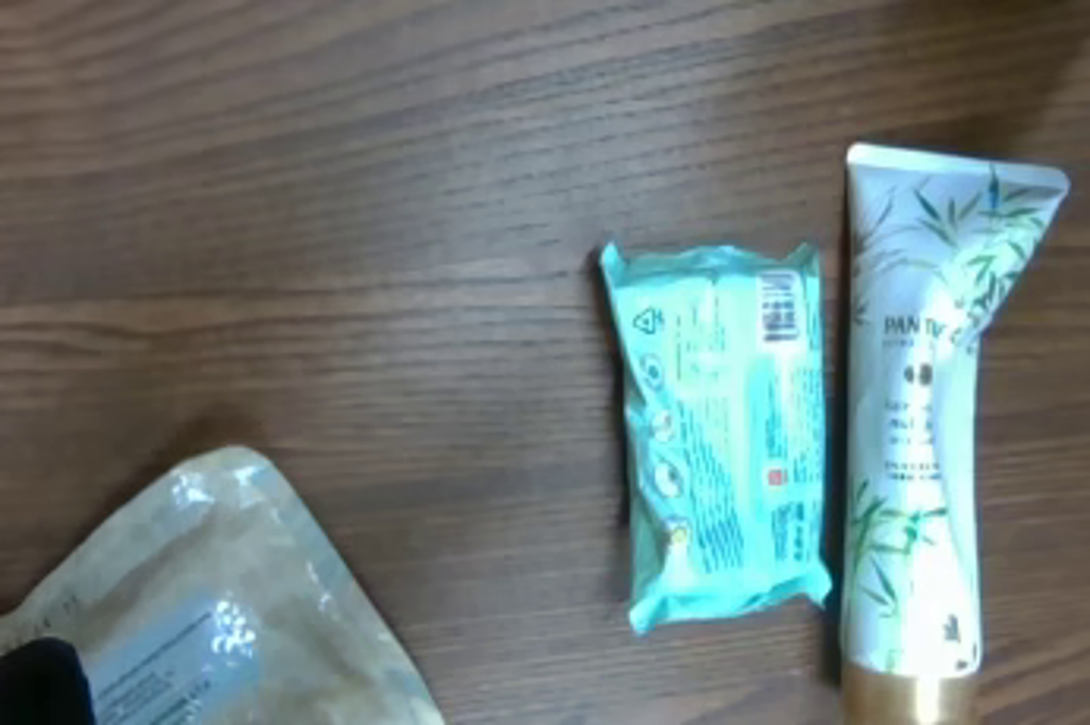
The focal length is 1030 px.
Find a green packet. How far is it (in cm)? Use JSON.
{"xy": [713, 304], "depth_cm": 34.6}
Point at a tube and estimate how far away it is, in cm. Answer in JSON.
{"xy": [952, 212], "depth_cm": 35.9}
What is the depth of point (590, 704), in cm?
36.8
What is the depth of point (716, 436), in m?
0.349
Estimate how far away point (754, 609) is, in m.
0.355
